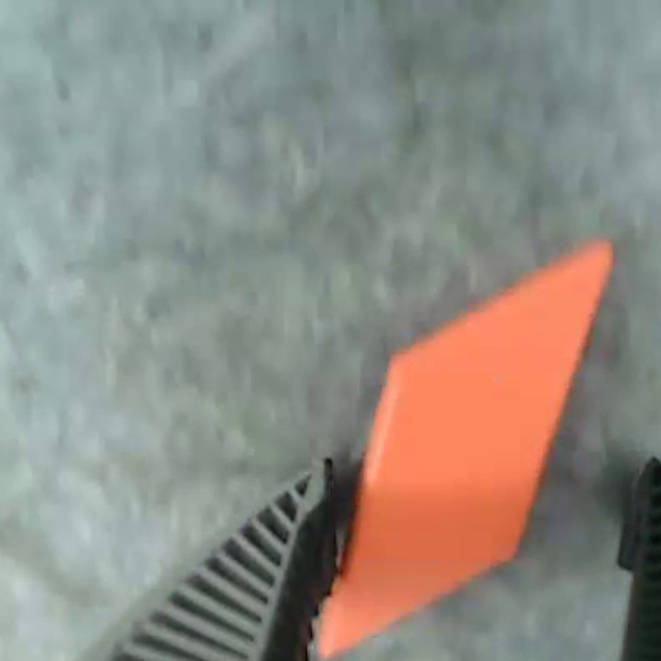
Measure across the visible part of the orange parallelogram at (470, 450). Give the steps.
Actual span ≈ 2.7 cm
Edge pixels: (375, 419), (540, 474)
Span in pixels = √((540 − 375)² + (474 − 419)²) = 174 px
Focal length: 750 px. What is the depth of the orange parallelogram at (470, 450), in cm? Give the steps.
Depth = focal length × actual span / span in pixels = 750 × 2.7 / 174 = 11.6 cm
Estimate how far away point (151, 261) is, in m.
0.115
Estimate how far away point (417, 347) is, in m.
0.109
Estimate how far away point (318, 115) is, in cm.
11.2
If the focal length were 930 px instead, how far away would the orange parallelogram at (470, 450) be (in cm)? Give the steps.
Depth = focal length × actual span / span in pixels = 930 × 2.7 / 174 = 14.4 cm
